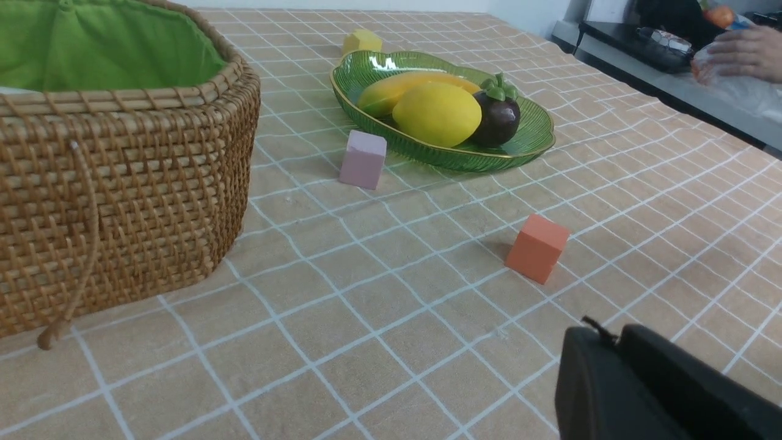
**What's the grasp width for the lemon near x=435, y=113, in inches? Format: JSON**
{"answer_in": 3.3}

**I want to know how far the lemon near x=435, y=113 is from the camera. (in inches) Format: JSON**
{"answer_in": 20.8}

